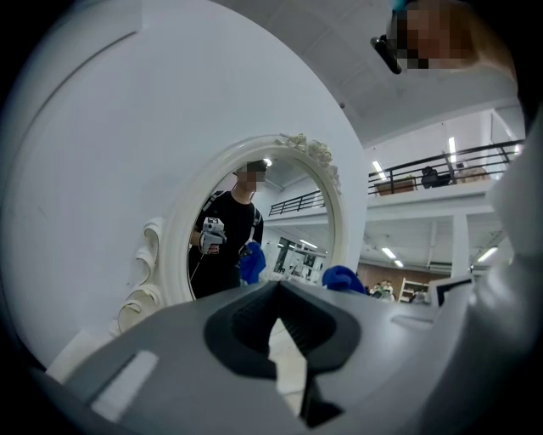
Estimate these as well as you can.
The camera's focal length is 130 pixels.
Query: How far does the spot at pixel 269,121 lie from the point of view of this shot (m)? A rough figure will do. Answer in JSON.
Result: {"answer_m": 0.33}
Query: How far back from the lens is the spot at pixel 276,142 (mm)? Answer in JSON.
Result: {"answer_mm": 320}
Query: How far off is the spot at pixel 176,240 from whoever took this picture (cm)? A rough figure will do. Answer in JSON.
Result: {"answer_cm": 21}
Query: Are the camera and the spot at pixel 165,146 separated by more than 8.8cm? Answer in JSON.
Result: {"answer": true}
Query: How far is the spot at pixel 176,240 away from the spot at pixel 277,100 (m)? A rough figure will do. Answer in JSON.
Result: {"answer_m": 0.53}
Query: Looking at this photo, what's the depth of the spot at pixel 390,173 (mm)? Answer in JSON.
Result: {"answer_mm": 2203}
